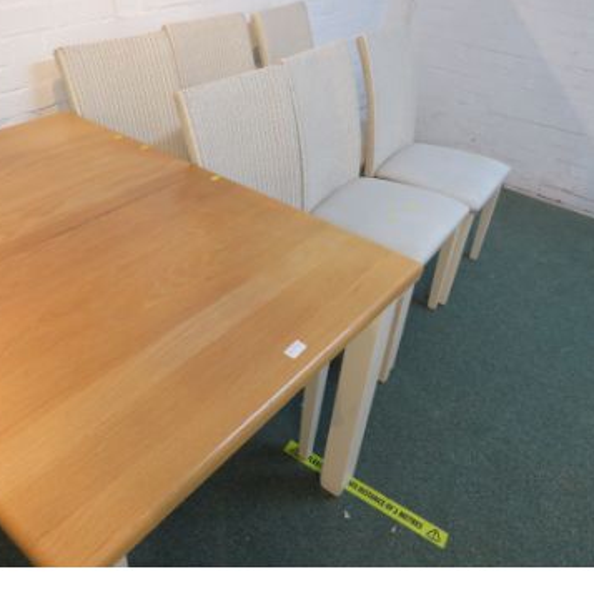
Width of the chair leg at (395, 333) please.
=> 0.04 meters or so.
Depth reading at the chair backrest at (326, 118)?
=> Close to 2.17 meters.
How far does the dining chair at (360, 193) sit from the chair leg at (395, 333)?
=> Roughly 0.49 meters.
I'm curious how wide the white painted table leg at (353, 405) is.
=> I'd put it at 0.09 meters.
